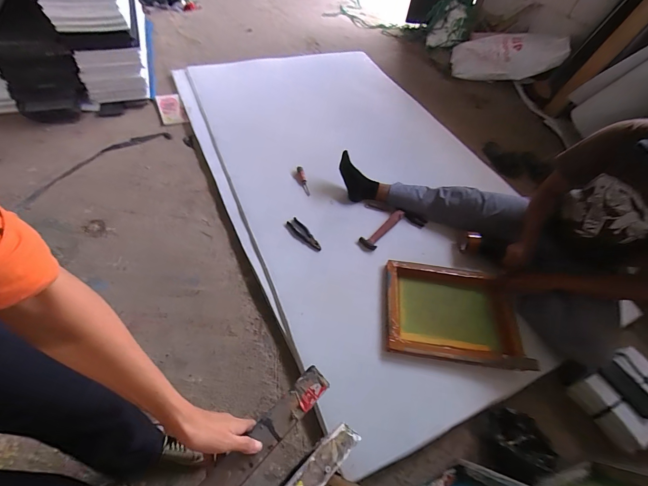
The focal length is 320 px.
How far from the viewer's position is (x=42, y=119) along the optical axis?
1569 mm

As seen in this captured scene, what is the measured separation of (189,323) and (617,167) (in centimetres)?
154.8

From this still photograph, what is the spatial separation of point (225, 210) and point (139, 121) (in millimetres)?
822

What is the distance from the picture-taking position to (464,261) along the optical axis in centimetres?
129.4

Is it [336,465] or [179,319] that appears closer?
[336,465]

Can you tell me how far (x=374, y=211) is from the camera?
4.758 ft

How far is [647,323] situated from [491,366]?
720 millimetres

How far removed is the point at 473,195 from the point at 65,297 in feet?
4.698

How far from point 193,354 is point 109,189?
0.890 metres

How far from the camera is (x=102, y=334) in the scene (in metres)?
0.331

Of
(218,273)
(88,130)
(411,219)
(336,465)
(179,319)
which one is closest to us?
(336,465)

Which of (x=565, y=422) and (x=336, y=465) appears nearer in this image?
(x=336, y=465)

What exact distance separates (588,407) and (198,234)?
154.2 cm

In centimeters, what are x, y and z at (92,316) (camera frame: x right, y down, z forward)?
(-23.7, 7.5, 32.8)

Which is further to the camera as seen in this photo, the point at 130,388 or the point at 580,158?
the point at 580,158

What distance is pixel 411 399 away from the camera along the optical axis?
96.0 cm

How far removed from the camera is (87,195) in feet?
4.504

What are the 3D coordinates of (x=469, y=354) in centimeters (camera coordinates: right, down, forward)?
(48.9, 37.4, 105.7)

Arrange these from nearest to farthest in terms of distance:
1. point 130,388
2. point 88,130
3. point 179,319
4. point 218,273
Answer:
point 130,388 < point 179,319 < point 218,273 < point 88,130

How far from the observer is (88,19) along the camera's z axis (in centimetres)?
139.7

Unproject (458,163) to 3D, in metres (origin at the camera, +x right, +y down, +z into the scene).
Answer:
(0.783, -0.463, 1.822)

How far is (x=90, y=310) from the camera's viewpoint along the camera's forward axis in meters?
0.328

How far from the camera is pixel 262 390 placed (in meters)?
0.978
